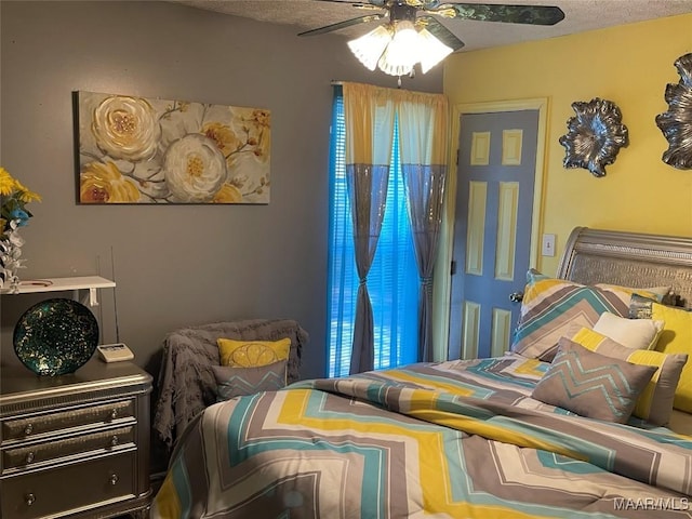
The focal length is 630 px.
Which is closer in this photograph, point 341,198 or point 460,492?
point 460,492

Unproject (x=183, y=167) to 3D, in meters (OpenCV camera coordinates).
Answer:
(-0.83, -0.47, 3.22)

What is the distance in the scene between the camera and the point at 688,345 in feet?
8.41

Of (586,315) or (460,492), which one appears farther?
(586,315)

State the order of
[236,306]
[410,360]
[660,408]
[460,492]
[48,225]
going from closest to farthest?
[460,492] → [660,408] → [48,225] → [236,306] → [410,360]

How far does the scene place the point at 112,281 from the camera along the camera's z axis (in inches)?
121

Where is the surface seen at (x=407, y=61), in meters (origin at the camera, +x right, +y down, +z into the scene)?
(0.20, -0.65, 2.07)

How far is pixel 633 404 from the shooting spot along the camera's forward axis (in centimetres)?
228

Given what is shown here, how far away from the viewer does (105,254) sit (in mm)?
3066

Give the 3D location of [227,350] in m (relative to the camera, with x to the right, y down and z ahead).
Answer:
(-0.60, 0.47, 3.22)

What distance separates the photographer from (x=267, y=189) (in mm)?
3529

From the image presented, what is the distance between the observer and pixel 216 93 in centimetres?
331

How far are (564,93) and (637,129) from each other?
0.49 meters

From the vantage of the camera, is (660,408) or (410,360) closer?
(660,408)

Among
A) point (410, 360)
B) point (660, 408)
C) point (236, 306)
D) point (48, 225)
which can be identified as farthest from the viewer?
point (410, 360)

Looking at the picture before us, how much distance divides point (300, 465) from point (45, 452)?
4.14ft

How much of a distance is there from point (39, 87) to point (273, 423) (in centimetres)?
184

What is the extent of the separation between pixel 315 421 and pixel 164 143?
1.68m

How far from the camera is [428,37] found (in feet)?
6.75

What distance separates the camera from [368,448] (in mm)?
1983

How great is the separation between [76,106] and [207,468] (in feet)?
5.71

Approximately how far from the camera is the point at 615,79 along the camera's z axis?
11.0ft

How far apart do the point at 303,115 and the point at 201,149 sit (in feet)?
2.23
